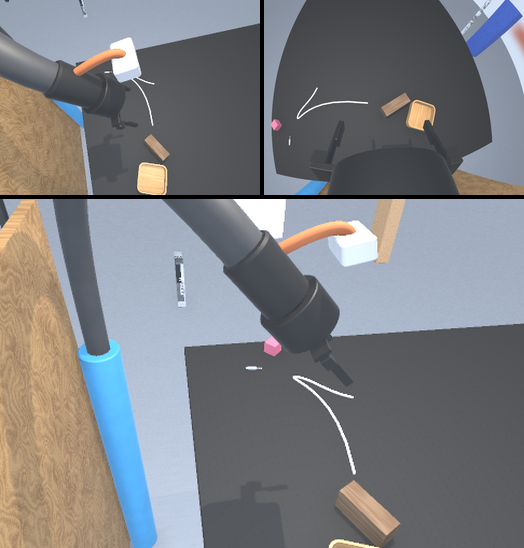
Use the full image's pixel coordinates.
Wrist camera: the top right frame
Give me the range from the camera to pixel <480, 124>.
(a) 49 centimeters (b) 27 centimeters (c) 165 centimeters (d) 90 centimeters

(a) 49 centimeters

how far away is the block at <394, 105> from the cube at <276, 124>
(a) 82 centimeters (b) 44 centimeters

(b) 44 centimeters

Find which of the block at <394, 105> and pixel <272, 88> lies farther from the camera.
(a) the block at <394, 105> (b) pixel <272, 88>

(b) pixel <272, 88>

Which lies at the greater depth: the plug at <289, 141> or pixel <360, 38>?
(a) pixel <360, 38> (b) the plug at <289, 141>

(a) pixel <360, 38>

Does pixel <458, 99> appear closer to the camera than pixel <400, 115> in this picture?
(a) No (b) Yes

(a) No

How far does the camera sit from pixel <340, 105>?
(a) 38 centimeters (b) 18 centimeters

(a) 38 centimeters

